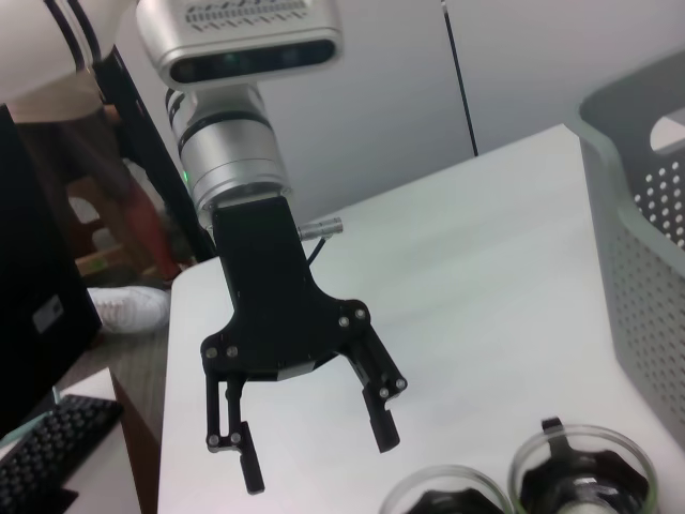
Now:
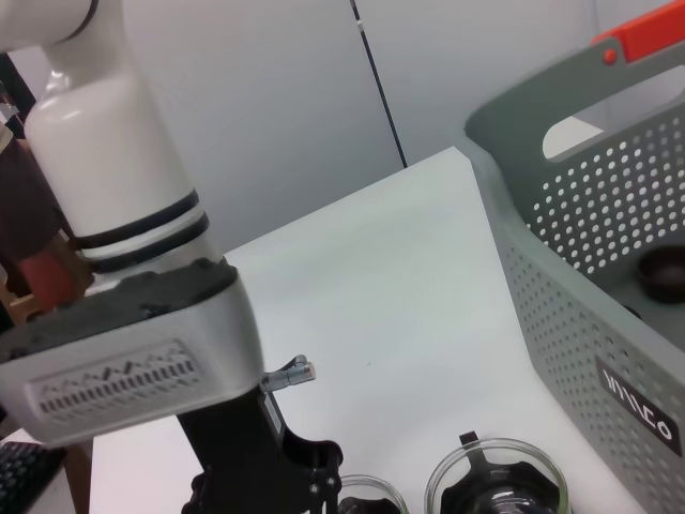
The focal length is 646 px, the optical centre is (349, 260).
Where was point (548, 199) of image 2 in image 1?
[649, 191]
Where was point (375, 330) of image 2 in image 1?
[448, 312]
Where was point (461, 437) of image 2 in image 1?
[544, 422]
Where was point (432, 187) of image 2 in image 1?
[509, 176]
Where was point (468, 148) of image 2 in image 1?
[583, 129]
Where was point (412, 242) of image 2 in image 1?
[488, 229]
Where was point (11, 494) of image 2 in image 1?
[70, 443]
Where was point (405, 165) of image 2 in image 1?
[476, 153]
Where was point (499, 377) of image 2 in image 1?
[579, 368]
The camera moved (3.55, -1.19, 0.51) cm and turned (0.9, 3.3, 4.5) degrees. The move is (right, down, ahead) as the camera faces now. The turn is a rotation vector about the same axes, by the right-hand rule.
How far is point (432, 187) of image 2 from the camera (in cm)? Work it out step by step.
Match in image 1: (509, 176)
Lens distortion: small
With the camera's turn undone = (509, 176) rotated by (-0.9, -3.3, -4.5) degrees = (463, 177)
Disparity in x = 463 - 432 = 31 px
Pixels from centre = 463 - 349 = 114 px
Depth = (focal length * move right - pixels from centre * move ahead) / disparity = (646 * 3.55 - 114 * 0.51) / 31 = (2293.3 - 58.14) / 31 = 2235.16 / 31 = 72.1 cm
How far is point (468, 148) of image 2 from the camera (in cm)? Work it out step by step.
Match in image 1: (583, 129)
Lens distortion: small
With the camera's turn undone = (583, 129) rotated by (-0.9, -3.3, -4.5) degrees = (531, 126)
Disparity in x = 531 - 468 = 63 px
Pixels from centre = 531 - 349 = 182 px
Depth = (focal length * move right - pixels from centre * move ahead) / disparity = (646 * 3.55 - 182 * 0.51) / 63 = (2293.3 - 92.82) / 63 = 2200.48 / 63 = 34.9 cm
